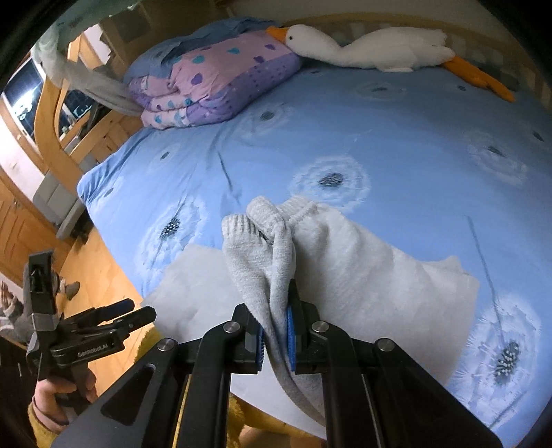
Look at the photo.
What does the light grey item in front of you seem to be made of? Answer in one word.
Fabric
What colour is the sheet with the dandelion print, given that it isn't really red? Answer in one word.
Blue
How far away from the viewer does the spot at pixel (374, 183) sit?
Roughly 0.290 meters
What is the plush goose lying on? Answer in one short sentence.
The plush goose is lying on the bed.
